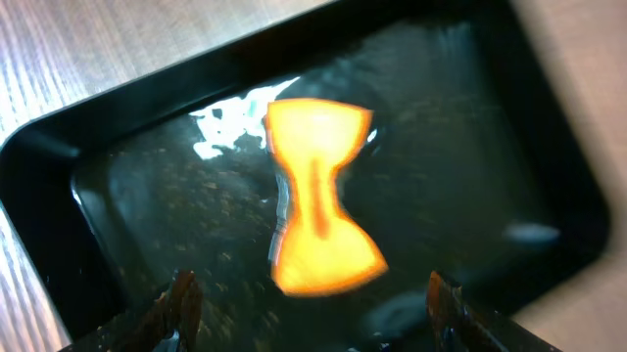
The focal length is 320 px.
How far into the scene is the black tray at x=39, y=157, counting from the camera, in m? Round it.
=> 0.15 metres.
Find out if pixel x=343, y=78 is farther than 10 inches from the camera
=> No.
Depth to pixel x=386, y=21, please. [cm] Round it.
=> 20 centimetres.
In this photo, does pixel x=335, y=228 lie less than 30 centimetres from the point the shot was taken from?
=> Yes.
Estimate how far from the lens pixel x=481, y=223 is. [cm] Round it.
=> 20 centimetres.
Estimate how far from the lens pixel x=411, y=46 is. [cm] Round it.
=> 20 centimetres.
